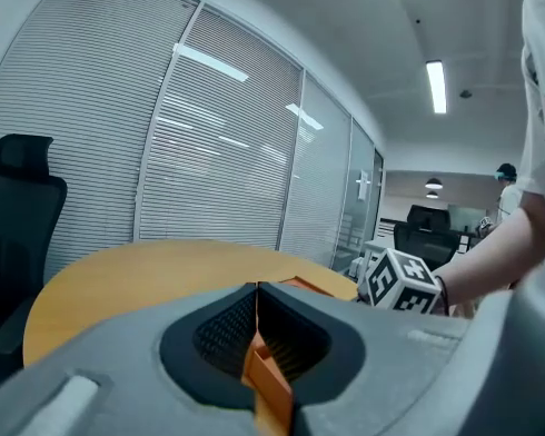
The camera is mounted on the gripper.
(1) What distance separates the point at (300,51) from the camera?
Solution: 127.6 centimetres
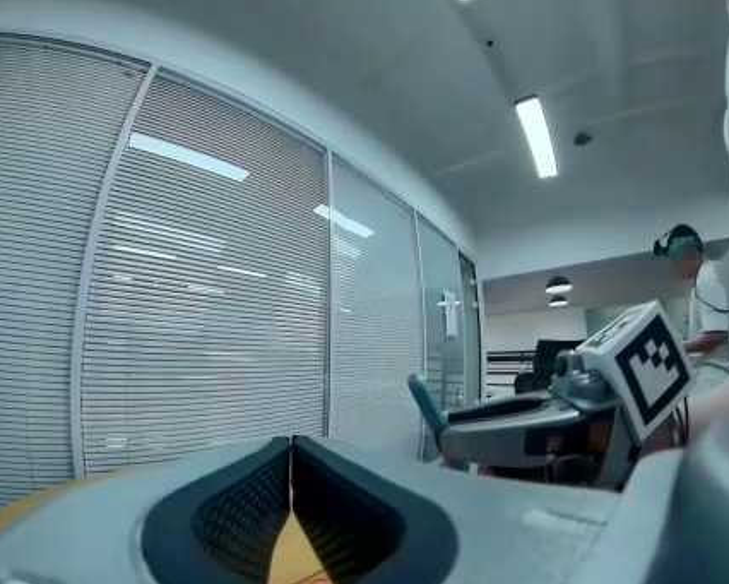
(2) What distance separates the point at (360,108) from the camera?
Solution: 207.9 centimetres
